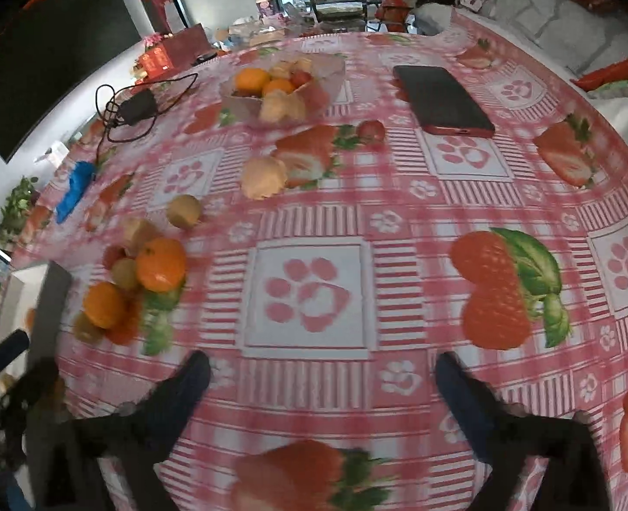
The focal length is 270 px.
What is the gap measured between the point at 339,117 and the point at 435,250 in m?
0.162

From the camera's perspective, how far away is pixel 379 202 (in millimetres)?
171

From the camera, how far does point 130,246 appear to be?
0.586 ft

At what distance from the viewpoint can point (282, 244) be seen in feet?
0.542

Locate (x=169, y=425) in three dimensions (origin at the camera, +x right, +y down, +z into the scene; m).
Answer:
(-0.046, 0.052, 0.063)

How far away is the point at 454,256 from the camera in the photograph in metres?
0.143

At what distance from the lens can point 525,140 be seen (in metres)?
0.185

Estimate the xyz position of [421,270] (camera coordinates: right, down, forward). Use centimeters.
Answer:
(6.0, 0.8, 14.2)

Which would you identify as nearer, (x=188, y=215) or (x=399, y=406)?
(x=399, y=406)

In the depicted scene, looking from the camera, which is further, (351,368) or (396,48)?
(396,48)

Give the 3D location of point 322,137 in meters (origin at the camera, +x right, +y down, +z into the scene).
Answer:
(0.007, -0.102, 0.217)

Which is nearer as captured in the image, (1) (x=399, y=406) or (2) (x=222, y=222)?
(1) (x=399, y=406)

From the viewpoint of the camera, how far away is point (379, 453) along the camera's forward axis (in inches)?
3.87

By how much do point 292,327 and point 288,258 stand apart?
43mm

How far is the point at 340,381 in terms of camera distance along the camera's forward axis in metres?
0.120

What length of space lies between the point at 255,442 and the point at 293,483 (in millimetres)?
29

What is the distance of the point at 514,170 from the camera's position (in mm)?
169

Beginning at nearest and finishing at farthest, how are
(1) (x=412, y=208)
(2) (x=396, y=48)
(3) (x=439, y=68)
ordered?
1. (1) (x=412, y=208)
2. (3) (x=439, y=68)
3. (2) (x=396, y=48)

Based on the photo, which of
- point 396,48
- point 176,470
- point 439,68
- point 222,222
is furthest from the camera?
point 396,48

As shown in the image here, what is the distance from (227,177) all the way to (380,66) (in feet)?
0.872

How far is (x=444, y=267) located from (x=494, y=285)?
0.033 meters

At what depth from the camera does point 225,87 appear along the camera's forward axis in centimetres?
22.7

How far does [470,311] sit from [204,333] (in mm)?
151
